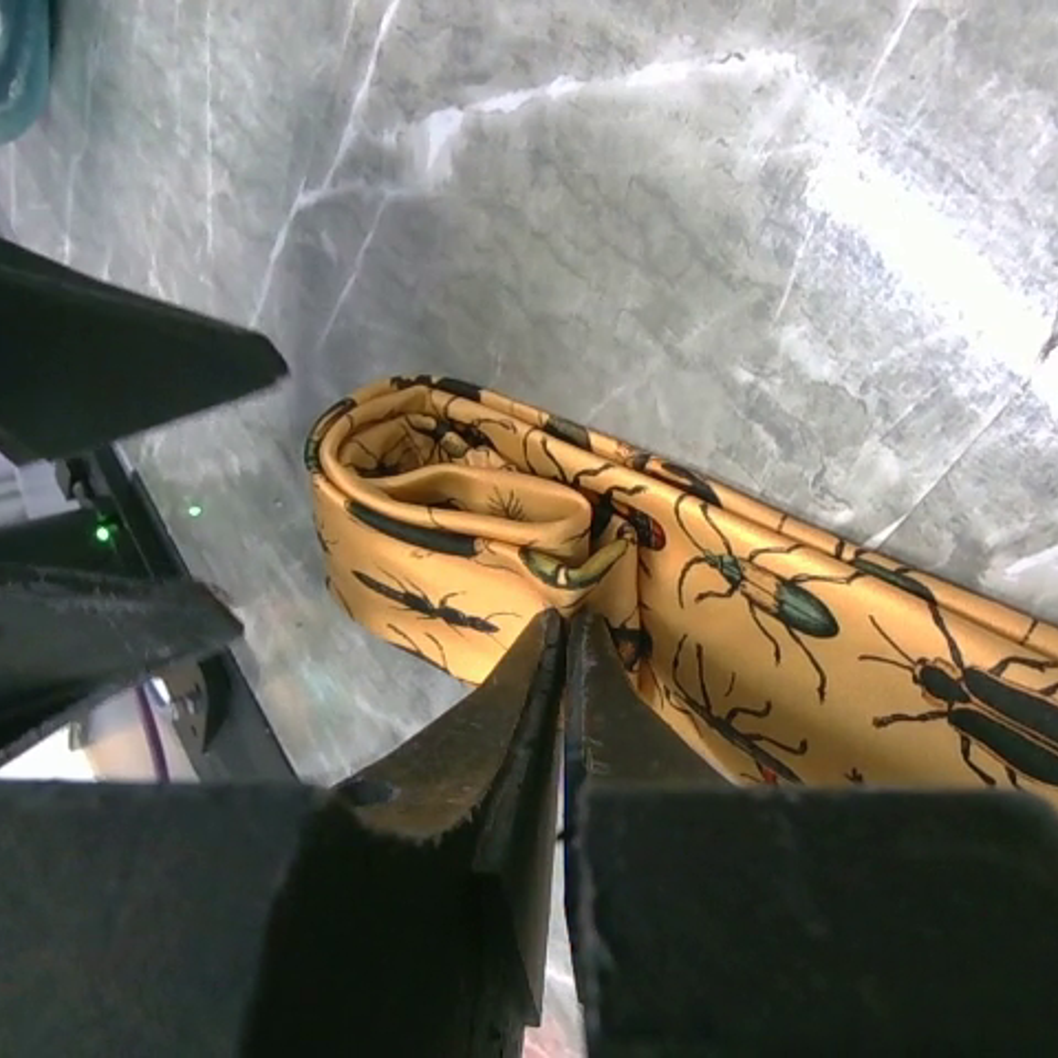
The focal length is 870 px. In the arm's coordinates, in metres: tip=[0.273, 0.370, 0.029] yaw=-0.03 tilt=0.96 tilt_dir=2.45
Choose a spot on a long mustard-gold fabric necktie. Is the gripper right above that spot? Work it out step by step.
Long mustard-gold fabric necktie: at (799, 655)
Where the gripper would land: (632, 606)
Gap right in the image ≈ 0.040 m
Gap up in the image ≈ 0.008 m, after correcting for the viewing angle (in raw pixels, the point is below the landing spot)
Image right, in the arm's axes = (cos(yaw), sin(yaw)) = (cos(-0.03), sin(-0.03)) = (1.000, -0.030)
Image up, in the arm's axes = (-sin(yaw), cos(yaw)) = (0.030, 1.000)
Move = gap right * image right + gap up * image up = 0.040 * (1.000, -0.030) + 0.008 * (0.030, 1.000) = (0.040, 0.007) m
New position = tip + move = (0.273, 0.370) + (0.040, 0.007) = (0.313, 0.377) m
Distance to move = sqrt(0.040^2 + 0.007^2) = 0.041 m
Lined up (within 0.02 m)? 0.041 >= 0.02, so no
